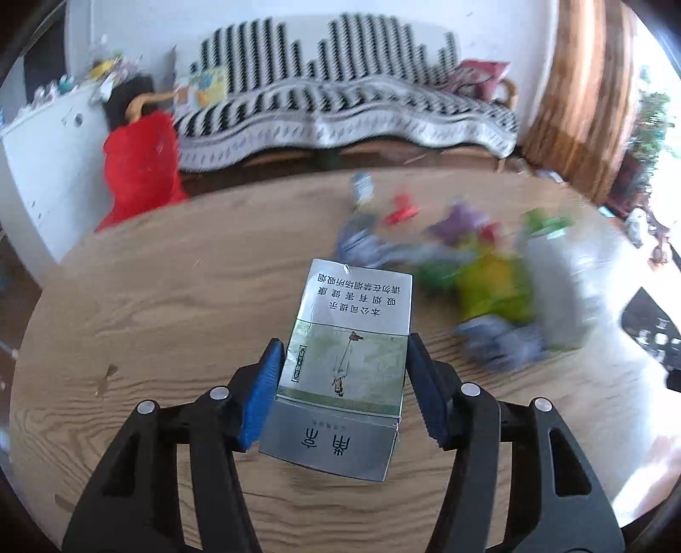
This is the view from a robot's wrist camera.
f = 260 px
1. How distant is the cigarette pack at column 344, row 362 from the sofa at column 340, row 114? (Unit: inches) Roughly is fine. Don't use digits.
thirty-five inches
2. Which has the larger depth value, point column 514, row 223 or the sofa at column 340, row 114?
the sofa at column 340, row 114
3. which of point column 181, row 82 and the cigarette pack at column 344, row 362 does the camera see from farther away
point column 181, row 82
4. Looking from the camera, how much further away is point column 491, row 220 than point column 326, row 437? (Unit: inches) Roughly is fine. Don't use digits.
nine inches
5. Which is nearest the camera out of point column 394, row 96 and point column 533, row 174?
point column 394, row 96
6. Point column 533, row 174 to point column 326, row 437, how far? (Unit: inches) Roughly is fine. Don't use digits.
eighty-eight inches
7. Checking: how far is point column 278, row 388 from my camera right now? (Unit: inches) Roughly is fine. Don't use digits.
four inches
